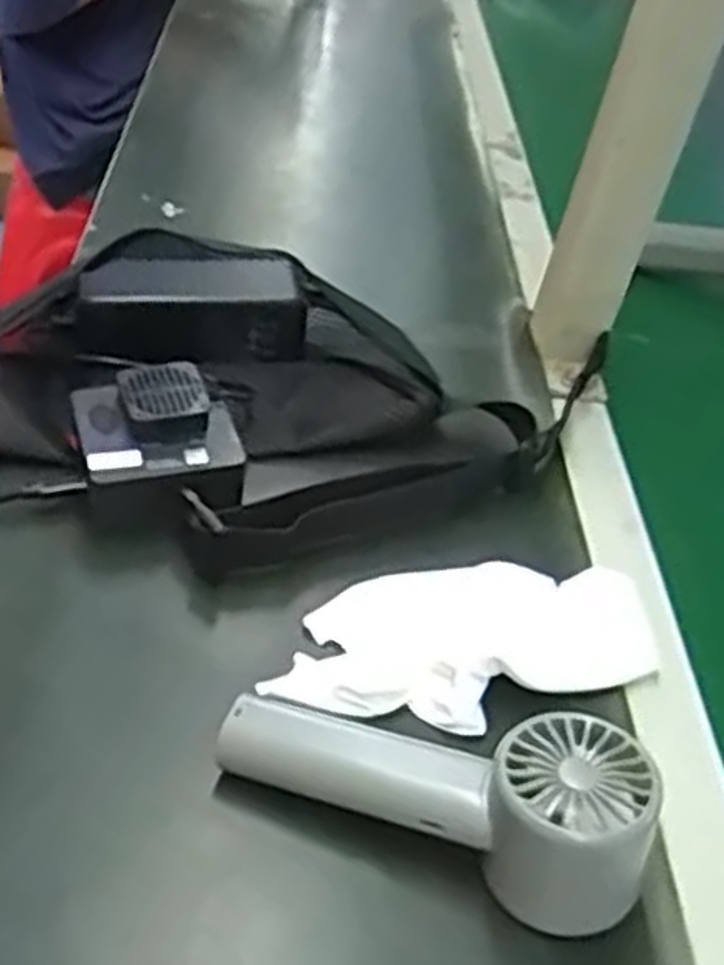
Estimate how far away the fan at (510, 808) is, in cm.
38.5
